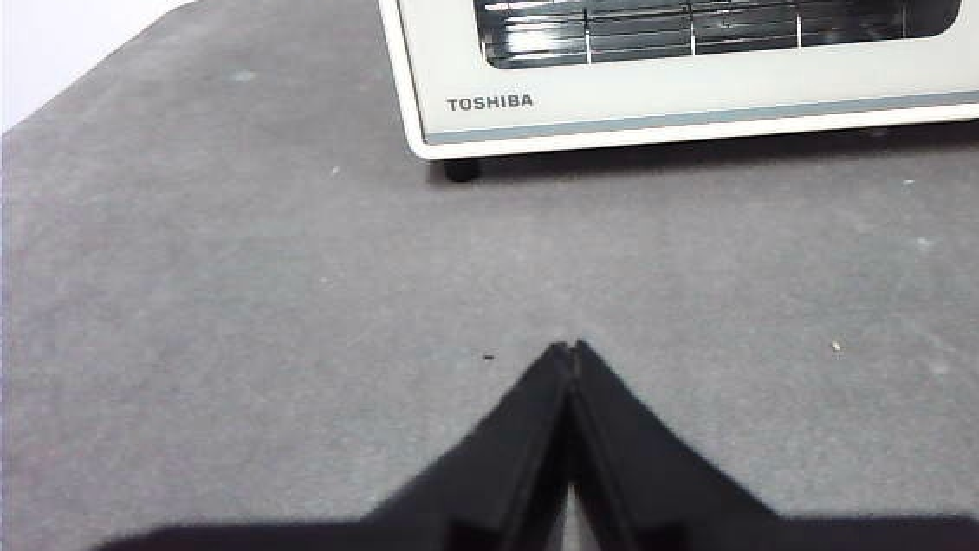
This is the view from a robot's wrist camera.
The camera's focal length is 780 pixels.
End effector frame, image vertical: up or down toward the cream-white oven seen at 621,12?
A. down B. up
B. up
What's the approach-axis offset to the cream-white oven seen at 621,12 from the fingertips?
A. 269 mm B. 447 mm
A. 269 mm
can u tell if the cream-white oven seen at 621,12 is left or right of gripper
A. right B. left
A. right
